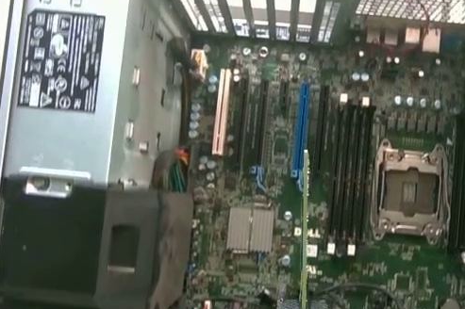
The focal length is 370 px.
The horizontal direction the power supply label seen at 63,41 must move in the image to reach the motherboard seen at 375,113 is right.
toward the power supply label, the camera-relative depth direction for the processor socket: closer
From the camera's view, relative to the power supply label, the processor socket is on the right.
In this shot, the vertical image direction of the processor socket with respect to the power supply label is down.
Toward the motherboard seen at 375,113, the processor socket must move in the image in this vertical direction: up.
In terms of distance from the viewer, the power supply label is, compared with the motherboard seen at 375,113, closer.
